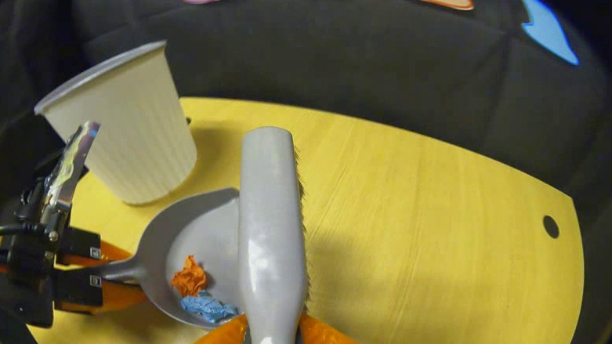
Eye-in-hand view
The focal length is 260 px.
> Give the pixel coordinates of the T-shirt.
I can't tell, because I don't see any T-shirt.
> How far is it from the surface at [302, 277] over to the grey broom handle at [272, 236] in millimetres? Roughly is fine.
27 mm
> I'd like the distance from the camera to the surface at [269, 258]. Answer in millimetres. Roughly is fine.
108 mm
